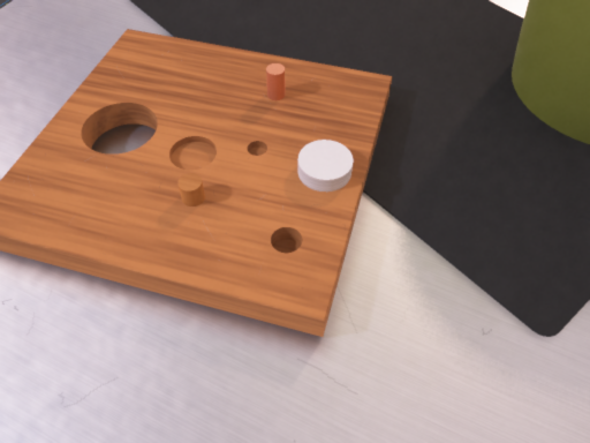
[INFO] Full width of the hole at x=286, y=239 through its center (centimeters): 1.5
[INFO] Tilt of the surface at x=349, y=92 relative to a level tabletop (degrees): 0
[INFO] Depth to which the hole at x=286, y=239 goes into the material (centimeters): 1.0
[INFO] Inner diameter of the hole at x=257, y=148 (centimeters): 1.1
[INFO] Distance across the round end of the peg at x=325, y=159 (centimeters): 2.8
